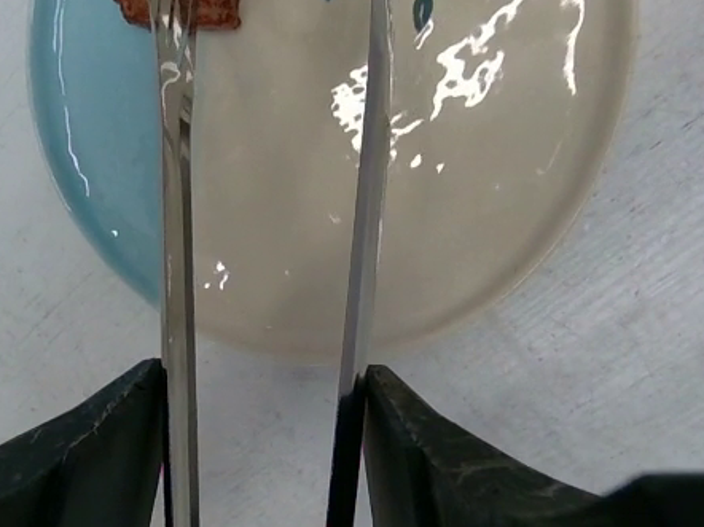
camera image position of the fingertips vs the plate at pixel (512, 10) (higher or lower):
lower
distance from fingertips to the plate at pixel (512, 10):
140 mm
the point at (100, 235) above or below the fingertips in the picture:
above
